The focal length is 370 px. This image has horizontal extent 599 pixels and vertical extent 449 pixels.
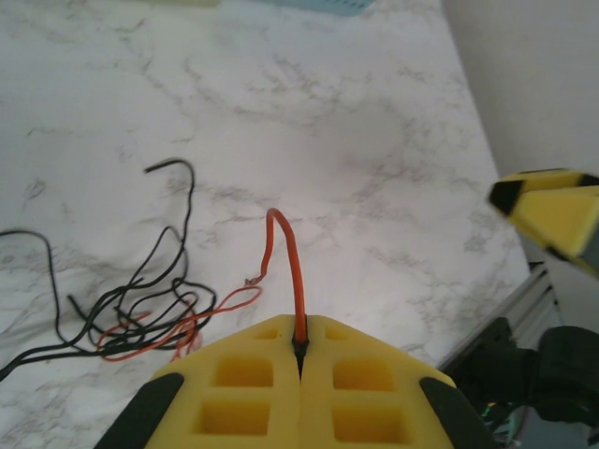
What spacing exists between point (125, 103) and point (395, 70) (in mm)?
364

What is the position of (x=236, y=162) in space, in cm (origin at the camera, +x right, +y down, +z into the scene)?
(-5.2, -5.2, 31.2)

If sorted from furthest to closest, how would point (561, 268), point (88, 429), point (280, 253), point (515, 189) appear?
point (561, 268), point (280, 253), point (515, 189), point (88, 429)

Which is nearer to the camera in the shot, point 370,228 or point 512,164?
point 370,228

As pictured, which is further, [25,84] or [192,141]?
[192,141]

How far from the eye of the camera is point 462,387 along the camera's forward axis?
0.421m

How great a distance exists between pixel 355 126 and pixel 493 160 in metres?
0.339

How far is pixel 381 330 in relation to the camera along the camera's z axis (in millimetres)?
375

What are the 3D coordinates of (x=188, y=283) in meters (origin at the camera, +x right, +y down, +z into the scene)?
(-0.080, 0.044, 0.266)

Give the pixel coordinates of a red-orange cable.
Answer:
[297, 288]

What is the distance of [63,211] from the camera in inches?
8.96

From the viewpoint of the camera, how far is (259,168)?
0.325 meters

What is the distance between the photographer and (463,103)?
1.964 ft

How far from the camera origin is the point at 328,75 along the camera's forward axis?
1.333 ft

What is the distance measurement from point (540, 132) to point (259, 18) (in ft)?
1.710

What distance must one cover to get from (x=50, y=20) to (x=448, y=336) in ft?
1.605

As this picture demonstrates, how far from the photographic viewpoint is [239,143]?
1.042 ft

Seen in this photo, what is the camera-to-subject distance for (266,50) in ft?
1.174
